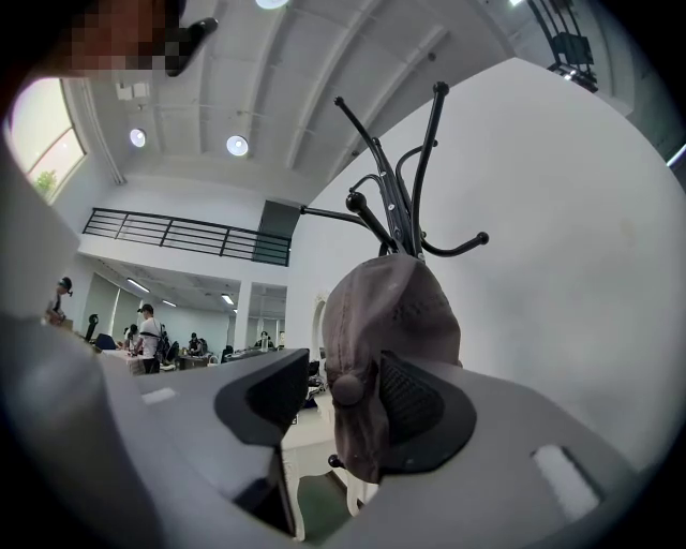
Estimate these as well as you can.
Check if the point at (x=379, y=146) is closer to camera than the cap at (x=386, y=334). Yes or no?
No
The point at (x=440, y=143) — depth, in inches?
19.8 in
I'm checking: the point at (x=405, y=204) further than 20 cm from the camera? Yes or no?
Yes
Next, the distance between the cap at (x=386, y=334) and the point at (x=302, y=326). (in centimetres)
193.8 cm
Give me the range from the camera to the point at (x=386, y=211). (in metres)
0.271 m
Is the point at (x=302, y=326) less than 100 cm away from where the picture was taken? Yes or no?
No
